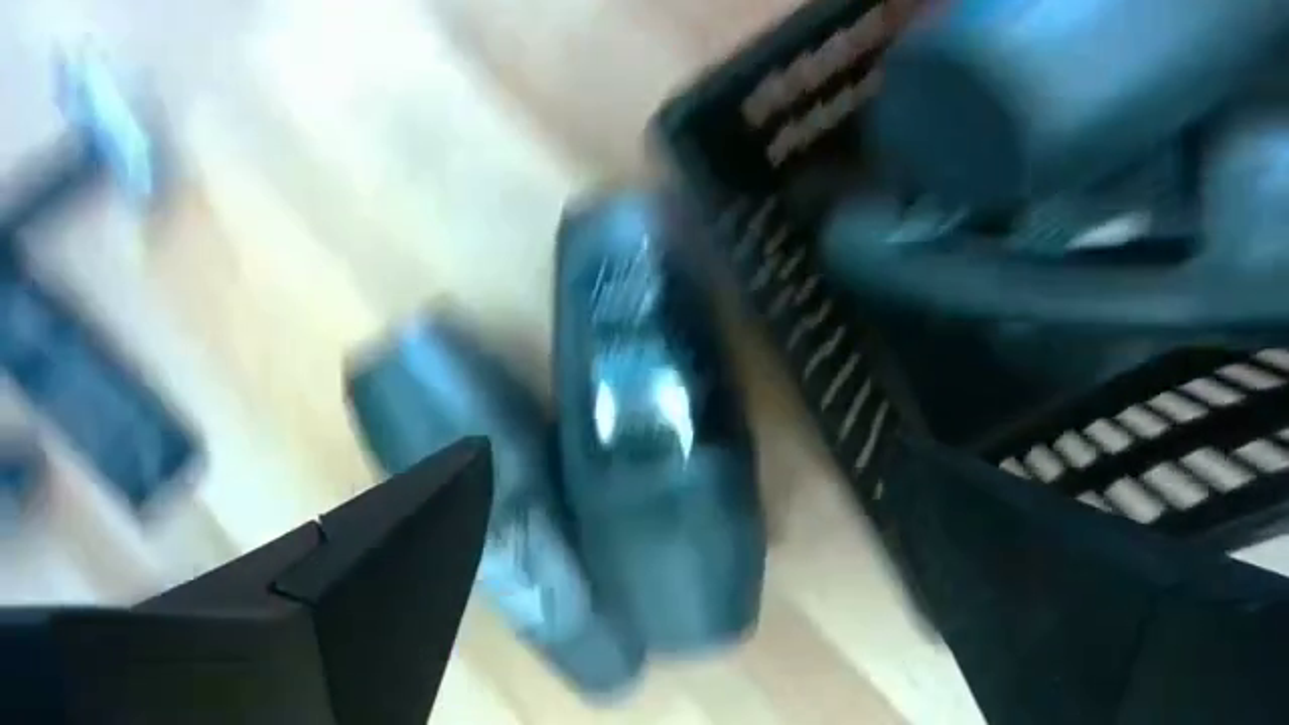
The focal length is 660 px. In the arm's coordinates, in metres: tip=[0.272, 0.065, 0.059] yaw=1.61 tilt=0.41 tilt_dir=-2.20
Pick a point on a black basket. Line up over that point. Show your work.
Black basket: at (1153, 444)
Going straight down, the gripper lands at: (752, 416)
Error right in the picture: about 0.086 m
Error up in the picture: about -0.004 m
Picture right, in the arm's axes = (cos(yaw), sin(yaw)) = (cos(1.61), sin(1.61)) = (-0.039, 0.999)
Picture up, in the arm's axes = (-sin(yaw), cos(yaw)) = (-0.999, -0.039)
Move = error right * picture right + error up * picture up = 0.086 * (-0.039, 0.999) + (-0.004) * (-0.999, -0.039) = (0.001, 0.086) m
Goal = tip + move = (0.272, 0.065) + (0.001, 0.086) = (0.273, 0.151) m
Distance to move = sqrt(0.001^2 + 0.086^2) = 0.086 m
Lined up to begin with (within 0.02 m)? 0.086 >= 0.02, so no
